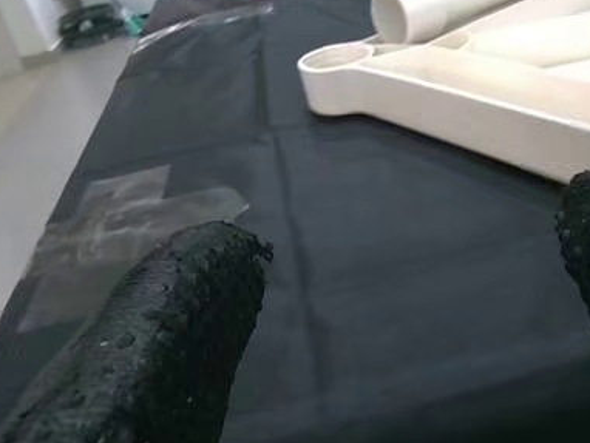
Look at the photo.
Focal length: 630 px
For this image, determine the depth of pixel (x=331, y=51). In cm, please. about 43.5 cm
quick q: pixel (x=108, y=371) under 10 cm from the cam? yes
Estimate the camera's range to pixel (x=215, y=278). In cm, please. about 8.7 cm
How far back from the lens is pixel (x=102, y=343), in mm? about 69 mm
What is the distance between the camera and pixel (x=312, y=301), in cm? about 26.4 cm
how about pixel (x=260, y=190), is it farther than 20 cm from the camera yes
